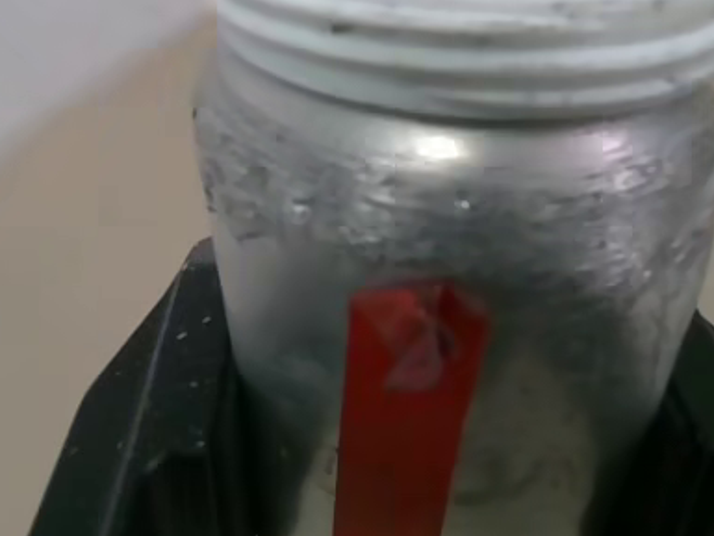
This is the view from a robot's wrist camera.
From this vantage point, how far off is the jar at x=459, y=271? I need it in cm. Roughly is fine. 5 centimetres
distance the spot at pixel x=562, y=473 and the jar at x=459, y=271
I need it in cm. Roughly is fine. 2 centimetres
Give me the direct distance from the spot at pixel x=331, y=468 to the spot at pixel x=251, y=392. I need it in cm. Roughly is fine. 1 centimetre
What distance is the spot at pixel x=331, y=468 from the camera at? I need it in cm. Roughly is fine. 6 centimetres
Tell me how far into the scene the spot at pixel x=650, y=490 sits, measured from the camera. I need it in cm. Roughly is fine. 7 centimetres
